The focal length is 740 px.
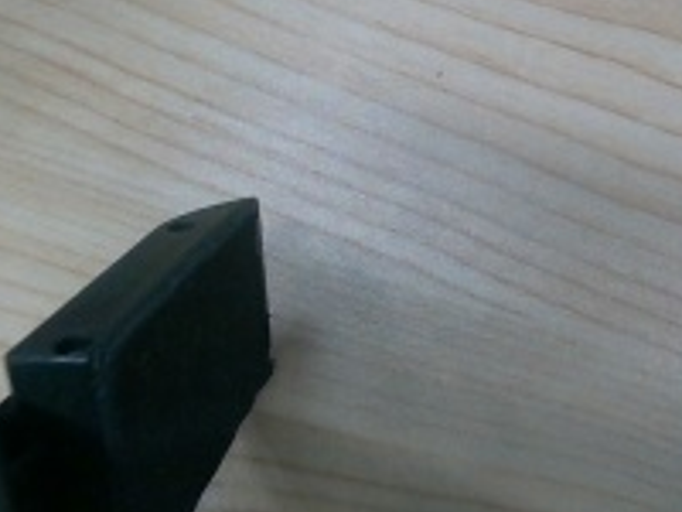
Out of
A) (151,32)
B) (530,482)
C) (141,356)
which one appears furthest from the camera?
(151,32)

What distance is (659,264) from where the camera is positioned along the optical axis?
0.101 m

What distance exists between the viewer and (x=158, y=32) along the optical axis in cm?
13.5

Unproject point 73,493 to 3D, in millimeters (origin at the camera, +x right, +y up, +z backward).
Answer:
(-21, -19, -65)

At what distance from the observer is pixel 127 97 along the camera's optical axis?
13.0 centimetres

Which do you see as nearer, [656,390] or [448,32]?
[656,390]

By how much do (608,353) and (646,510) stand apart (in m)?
0.020

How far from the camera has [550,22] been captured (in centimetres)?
12.2

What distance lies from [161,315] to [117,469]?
1.3 centimetres

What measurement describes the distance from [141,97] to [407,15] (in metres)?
0.046

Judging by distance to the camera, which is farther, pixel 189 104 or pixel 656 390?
pixel 189 104

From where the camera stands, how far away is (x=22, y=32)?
14.0 centimetres

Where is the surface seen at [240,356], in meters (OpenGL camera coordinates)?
(-0.011, -0.011, -0.087)

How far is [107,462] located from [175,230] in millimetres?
27

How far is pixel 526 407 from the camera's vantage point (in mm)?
97

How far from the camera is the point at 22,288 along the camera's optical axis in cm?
11.8

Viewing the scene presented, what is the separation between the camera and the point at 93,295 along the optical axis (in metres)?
0.072

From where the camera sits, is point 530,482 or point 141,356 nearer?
point 141,356

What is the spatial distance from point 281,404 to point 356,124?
0.148ft

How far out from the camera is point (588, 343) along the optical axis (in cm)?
9.9

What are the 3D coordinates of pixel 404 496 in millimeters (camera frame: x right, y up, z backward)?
(8, -30, -96)

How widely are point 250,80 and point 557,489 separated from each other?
0.081m

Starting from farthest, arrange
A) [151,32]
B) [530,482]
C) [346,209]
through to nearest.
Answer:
[151,32] → [346,209] → [530,482]
